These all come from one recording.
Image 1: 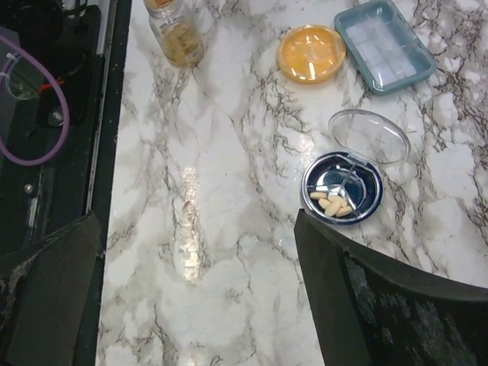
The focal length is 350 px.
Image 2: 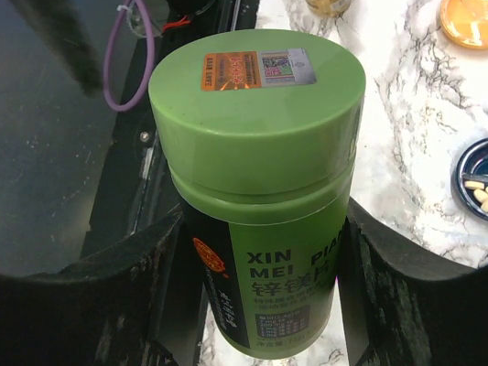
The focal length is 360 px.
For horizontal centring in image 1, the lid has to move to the left.
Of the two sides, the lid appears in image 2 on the right.
